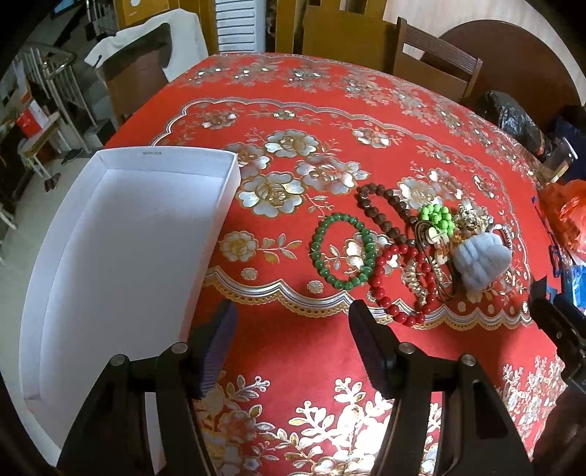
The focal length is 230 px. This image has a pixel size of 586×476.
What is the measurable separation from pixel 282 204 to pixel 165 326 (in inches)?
5.69

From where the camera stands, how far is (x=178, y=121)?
25.6 cm

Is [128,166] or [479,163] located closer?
[128,166]

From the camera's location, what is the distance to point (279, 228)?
7.49 inches

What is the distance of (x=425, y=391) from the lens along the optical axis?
5.1 cm

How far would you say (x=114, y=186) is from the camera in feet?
0.642

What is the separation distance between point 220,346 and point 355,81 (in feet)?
1.550

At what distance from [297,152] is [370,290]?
16.1cm

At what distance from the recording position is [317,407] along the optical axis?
131 mm

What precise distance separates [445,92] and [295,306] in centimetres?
99.7

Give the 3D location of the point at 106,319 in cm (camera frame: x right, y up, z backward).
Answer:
(-16.1, -6.3, -13.6)

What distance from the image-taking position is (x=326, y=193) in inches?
8.24

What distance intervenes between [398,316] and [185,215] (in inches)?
7.95

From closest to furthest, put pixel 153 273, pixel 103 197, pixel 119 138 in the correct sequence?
pixel 153 273 < pixel 103 197 < pixel 119 138

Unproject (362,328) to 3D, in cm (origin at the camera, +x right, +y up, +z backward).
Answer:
(3.2, -3.8, -9.5)

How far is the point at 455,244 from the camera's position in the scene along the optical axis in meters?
0.197

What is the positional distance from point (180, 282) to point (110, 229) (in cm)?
10.8

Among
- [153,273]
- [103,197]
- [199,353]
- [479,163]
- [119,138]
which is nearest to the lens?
[199,353]

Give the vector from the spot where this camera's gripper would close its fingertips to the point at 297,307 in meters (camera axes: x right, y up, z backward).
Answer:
(0.003, -0.011, -0.032)

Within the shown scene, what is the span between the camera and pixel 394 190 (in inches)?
8.66

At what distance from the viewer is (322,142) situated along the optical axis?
243 mm

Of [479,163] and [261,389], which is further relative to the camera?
[479,163]

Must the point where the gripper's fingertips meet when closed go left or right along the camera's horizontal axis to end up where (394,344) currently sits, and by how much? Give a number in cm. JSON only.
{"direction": "right", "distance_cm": 4.1}

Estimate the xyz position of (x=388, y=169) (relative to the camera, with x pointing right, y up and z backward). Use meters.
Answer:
(0.109, 0.089, -0.234)

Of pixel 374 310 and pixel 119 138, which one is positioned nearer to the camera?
pixel 374 310

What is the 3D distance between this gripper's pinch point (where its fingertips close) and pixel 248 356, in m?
0.056

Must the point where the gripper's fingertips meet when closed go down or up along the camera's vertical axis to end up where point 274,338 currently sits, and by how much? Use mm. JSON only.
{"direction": "down", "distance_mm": 32}
